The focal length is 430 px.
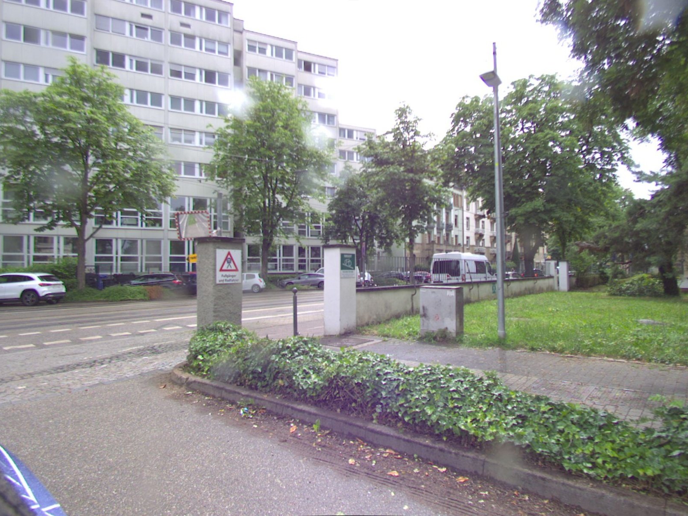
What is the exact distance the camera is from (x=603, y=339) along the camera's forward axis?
720 cm

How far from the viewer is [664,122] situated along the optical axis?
15.2ft

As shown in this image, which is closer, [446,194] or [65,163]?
[446,194]

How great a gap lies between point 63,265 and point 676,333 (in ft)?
110

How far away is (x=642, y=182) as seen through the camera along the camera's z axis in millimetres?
17922

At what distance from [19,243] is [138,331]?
104 feet

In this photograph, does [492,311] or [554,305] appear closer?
[492,311]

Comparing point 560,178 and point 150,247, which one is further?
point 150,247

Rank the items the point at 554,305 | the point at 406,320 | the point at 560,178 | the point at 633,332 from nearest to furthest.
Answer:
the point at 633,332
the point at 406,320
the point at 554,305
the point at 560,178

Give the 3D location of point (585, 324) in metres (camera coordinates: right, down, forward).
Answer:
(5.17, 1.37, 9.02)

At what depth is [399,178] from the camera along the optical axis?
1795 centimetres

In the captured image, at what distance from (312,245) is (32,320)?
1364 inches

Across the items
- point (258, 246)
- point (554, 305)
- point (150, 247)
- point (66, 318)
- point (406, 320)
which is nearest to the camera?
point (406, 320)

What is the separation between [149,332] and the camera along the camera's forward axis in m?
11.9

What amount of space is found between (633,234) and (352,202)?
91.8ft

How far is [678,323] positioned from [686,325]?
161mm

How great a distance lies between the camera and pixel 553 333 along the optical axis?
7348mm

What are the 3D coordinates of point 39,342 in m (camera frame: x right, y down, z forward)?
(-7.14, 1.93, 10.30)

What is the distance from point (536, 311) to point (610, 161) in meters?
25.8

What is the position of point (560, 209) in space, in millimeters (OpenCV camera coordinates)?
(13983, -3062, 27299)

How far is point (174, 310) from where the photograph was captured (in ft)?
60.0

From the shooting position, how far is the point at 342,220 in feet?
135

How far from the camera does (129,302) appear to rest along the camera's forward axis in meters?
23.4
